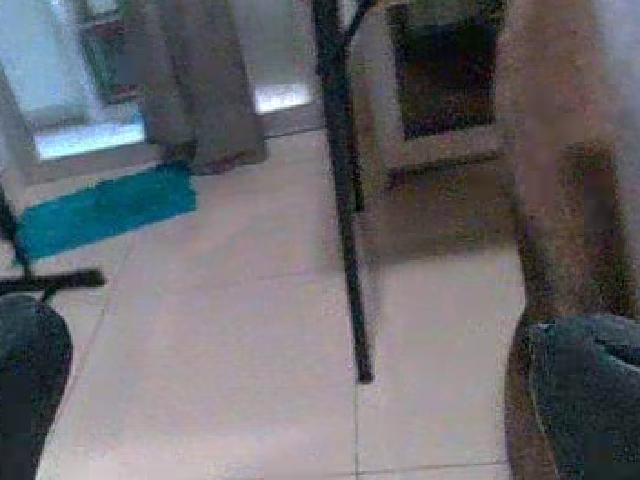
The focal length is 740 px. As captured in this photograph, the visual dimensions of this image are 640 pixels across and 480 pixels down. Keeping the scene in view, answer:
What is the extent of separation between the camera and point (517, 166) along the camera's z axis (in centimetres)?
57.4

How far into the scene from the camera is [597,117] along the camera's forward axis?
55.3 cm

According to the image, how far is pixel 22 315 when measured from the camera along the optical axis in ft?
0.272

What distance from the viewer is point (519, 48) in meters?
0.631

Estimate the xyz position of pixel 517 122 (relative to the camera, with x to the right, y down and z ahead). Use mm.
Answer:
(148, -88, 586)

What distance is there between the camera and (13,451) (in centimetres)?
7.6

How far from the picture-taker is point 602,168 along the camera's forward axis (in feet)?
1.737

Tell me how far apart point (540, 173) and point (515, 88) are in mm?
88

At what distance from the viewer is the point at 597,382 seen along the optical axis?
0.289 ft

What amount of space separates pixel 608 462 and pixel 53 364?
0.066 metres

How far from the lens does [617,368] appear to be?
85 millimetres

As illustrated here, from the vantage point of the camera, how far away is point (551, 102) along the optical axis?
575 mm

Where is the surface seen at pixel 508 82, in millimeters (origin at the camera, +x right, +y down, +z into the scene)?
(148, -124, 615)

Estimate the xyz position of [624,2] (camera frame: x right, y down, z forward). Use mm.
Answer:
(159, -124, 415)
